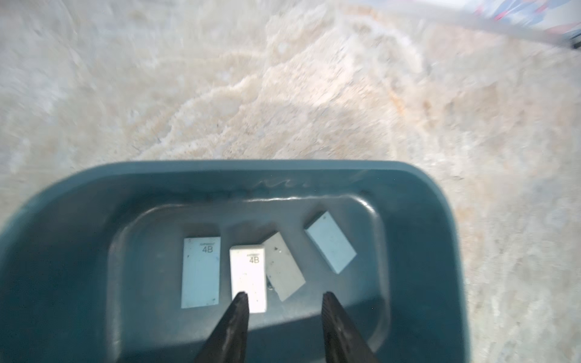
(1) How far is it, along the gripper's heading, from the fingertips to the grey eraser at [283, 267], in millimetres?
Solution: 52 mm.
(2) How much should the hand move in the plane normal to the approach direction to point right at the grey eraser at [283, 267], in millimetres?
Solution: 3 mm left and 38 mm down.
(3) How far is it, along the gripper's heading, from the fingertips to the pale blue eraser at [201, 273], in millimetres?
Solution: 39 mm.
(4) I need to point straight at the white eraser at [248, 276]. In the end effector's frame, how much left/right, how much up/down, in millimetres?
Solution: 27 mm left and 32 mm down.
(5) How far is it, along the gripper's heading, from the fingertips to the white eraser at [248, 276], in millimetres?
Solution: 40 mm.
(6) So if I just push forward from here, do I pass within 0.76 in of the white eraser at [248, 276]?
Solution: Nope.
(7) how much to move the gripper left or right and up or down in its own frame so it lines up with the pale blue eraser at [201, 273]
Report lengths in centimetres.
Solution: 5.9 cm left and 2.8 cm down.
